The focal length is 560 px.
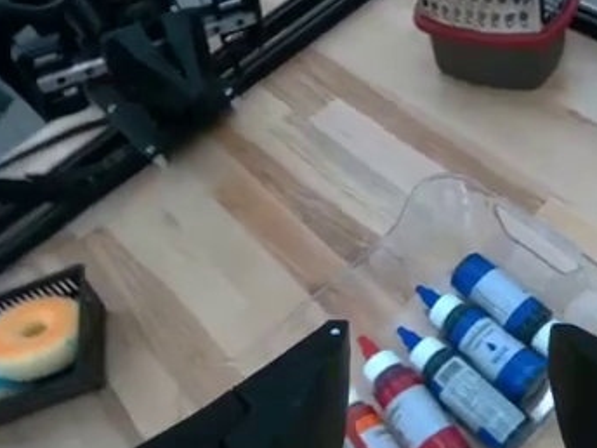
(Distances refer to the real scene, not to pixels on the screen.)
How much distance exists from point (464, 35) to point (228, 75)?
0.29 metres

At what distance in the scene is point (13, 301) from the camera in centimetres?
55.2

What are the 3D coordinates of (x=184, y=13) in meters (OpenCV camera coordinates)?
(-0.082, -0.158, 0.448)

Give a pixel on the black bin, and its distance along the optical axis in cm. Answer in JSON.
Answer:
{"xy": [49, 381], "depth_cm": 50.5}

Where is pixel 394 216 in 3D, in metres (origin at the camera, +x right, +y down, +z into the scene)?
(0.092, -0.007, 0.525)

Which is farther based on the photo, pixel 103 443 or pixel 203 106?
pixel 203 106

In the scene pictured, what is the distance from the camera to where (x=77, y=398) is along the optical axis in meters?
0.53

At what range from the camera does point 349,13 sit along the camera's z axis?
73.2 cm

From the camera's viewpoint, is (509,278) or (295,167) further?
(295,167)

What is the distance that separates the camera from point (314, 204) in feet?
1.86

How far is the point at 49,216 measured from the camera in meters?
0.67

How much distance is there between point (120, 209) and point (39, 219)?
3.43 inches

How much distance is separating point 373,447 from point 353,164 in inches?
11.72

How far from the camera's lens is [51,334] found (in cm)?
50.5

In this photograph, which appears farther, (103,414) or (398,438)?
(103,414)

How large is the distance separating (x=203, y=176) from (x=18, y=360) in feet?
0.83

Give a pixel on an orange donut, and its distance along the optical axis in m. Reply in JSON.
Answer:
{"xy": [26, 337], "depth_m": 0.509}

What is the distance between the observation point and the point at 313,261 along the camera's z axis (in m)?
0.53

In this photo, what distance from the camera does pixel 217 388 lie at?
486 mm
